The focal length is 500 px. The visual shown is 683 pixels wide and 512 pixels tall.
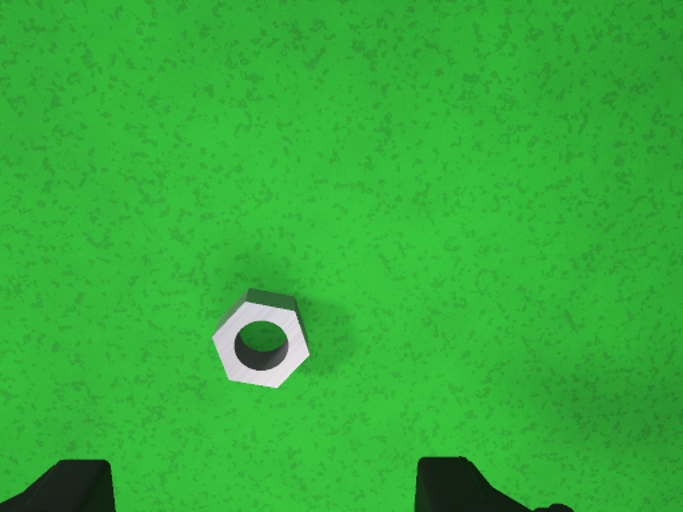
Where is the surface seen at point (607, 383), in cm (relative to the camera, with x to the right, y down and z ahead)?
(12.0, 5.8, 22.7)

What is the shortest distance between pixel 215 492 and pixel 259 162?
0.478 ft

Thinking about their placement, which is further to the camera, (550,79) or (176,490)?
(176,490)

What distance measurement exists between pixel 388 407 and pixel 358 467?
32mm

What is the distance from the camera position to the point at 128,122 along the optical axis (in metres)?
0.180

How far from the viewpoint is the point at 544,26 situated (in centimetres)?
18.6

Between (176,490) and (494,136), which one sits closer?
(494,136)

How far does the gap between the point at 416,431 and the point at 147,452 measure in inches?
4.60

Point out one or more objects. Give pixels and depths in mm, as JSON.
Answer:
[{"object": "nut", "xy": [251, 359], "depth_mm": 197}]

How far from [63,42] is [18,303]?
0.322 feet

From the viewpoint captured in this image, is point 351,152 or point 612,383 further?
point 612,383

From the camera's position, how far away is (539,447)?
0.761ft

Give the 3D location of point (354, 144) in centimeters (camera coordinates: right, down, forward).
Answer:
(0.5, -4.2, 19.0)

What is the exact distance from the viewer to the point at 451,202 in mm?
199

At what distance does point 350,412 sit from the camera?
0.218 meters

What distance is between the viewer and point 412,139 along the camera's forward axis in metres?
0.192

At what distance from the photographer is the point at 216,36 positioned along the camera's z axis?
0.578 feet

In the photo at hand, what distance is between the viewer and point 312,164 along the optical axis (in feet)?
0.625
